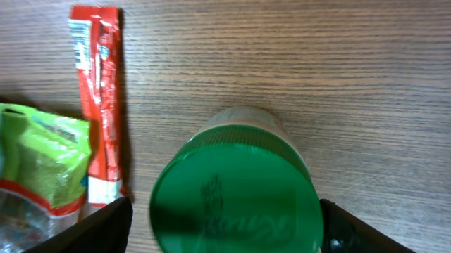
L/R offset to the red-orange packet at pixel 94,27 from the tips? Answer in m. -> 0.088 left
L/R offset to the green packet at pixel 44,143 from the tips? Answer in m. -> 0.138 left
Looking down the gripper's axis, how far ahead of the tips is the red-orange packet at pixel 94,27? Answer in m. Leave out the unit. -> 0.096
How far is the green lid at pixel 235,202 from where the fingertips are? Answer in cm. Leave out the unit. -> 1.7
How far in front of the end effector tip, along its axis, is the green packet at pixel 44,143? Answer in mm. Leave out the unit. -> 80
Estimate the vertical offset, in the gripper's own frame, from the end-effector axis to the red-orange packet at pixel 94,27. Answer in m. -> 0.068 up
